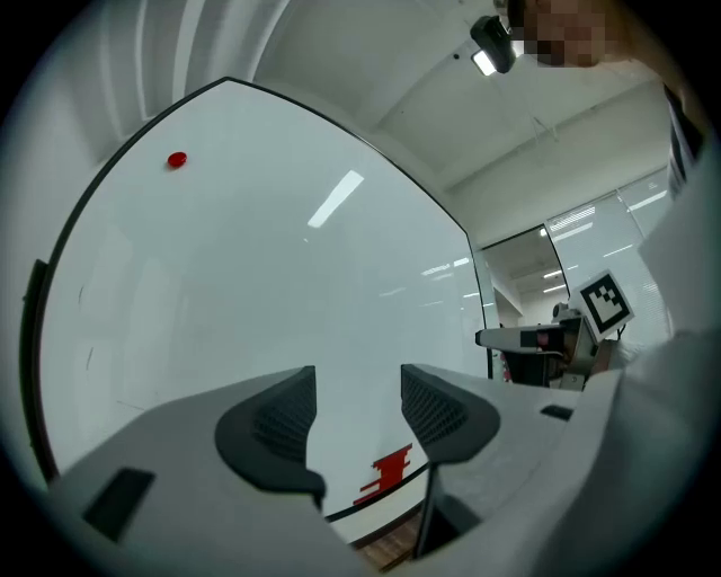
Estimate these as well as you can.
Query: depth from camera for the point at (468, 313)
Result: 56.7 cm
Query: Can you tell how far the point at (267, 300) is from the camera?
Result: 19.9 cm
Query: The point at (213, 304) — depth?
Result: 15.9 cm
